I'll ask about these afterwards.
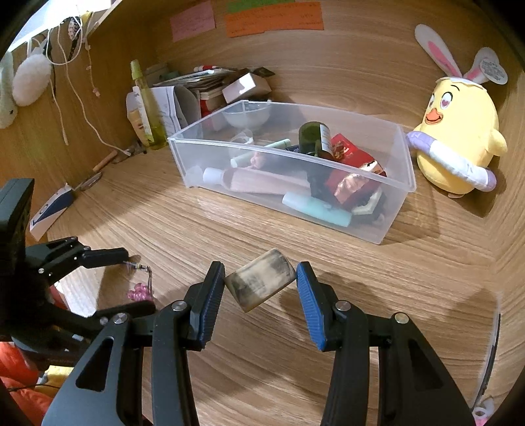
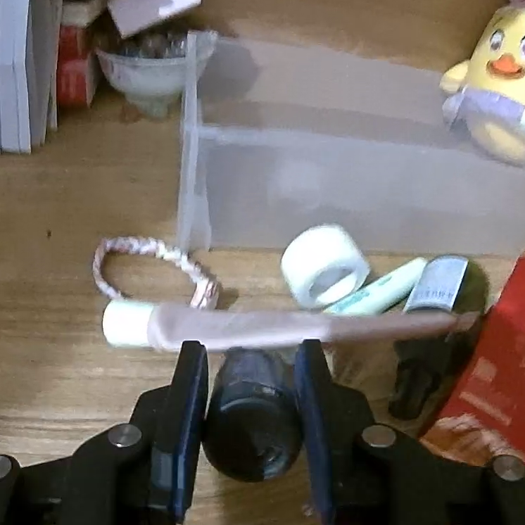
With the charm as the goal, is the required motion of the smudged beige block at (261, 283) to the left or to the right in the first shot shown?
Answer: left
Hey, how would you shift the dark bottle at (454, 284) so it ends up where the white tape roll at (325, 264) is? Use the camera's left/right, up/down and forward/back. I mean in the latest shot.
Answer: 2.5 in left / 0.4 in up / 0.3 in forward
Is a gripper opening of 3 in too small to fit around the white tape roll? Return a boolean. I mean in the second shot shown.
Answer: false
